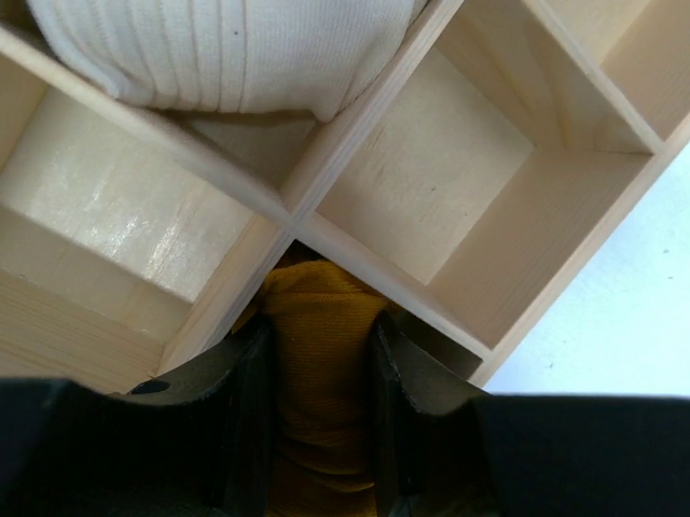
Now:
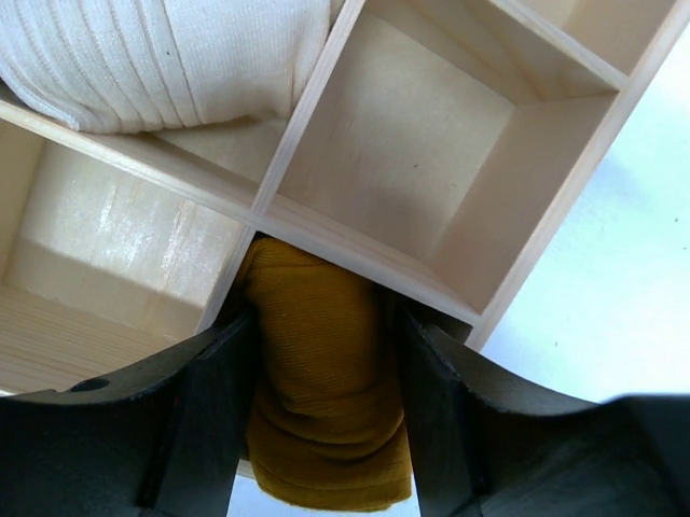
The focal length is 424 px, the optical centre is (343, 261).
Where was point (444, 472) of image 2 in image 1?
on the gripper
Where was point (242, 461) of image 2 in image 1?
moved
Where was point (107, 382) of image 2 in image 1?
on the gripper
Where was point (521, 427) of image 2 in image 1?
on the gripper
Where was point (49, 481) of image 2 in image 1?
on the gripper
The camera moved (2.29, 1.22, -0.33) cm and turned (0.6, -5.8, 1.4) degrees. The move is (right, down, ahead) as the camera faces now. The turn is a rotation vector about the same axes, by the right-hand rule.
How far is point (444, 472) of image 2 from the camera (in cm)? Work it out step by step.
Same point in image 1: it moves with the camera, so can't triangulate
Estimated depth ≈ 8.4 cm
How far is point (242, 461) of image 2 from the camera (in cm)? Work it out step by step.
Same point in image 1: it moved, so can't triangulate
Estimated depth ≈ 13.6 cm
